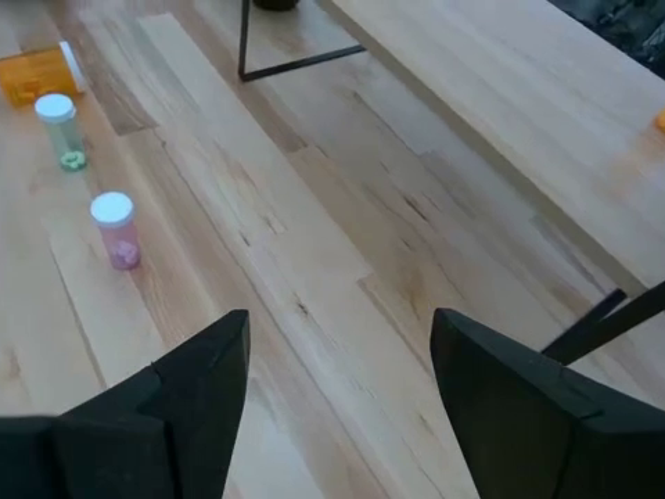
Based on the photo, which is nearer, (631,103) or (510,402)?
(510,402)

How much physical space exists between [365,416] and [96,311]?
0.20 meters

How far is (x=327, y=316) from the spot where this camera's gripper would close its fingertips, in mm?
242

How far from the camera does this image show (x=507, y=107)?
11.62 inches

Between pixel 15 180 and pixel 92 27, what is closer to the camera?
pixel 15 180

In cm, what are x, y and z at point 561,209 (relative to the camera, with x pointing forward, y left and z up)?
(25.1, -12.4, 2.1)

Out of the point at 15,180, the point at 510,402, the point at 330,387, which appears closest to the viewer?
the point at 510,402

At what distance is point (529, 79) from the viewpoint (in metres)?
0.32

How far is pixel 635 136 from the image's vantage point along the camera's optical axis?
11.96 inches

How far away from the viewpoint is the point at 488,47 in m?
0.33

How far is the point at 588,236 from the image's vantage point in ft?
0.80

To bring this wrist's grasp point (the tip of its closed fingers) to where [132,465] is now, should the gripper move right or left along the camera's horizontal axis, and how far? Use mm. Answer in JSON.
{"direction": "left", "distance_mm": 25}

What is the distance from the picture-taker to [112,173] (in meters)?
0.38

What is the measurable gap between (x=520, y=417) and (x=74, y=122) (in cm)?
38.0

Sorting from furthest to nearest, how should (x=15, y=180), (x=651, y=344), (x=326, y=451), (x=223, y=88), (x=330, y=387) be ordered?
(x=223, y=88)
(x=651, y=344)
(x=15, y=180)
(x=330, y=387)
(x=326, y=451)

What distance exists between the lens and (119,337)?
0.992ft

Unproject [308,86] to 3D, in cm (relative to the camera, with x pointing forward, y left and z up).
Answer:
(50.9, 2.8, 18.5)

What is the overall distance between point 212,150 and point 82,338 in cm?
20.9

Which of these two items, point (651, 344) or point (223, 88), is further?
point (223, 88)

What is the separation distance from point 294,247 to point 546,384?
0.32 m

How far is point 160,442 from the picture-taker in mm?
54

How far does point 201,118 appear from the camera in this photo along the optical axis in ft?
1.46

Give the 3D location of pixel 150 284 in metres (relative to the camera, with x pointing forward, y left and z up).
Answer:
(0.331, 0.138, -0.027)

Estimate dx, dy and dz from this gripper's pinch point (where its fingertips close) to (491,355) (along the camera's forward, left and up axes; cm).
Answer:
(-2.9, -2.5, 0.0)

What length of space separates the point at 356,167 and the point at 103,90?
26.8cm

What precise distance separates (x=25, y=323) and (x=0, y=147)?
180 millimetres

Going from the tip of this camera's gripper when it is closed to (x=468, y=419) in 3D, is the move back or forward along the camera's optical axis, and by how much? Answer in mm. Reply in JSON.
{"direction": "back", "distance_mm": 21}
